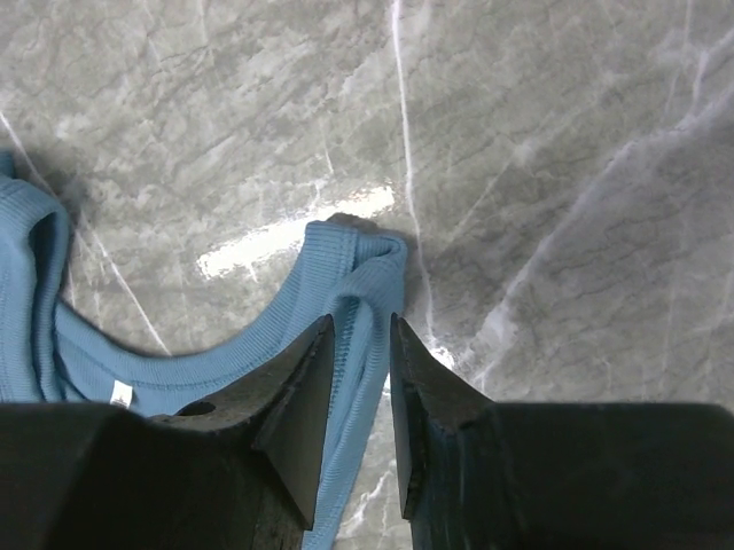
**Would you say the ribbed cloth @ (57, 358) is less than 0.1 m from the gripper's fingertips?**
No

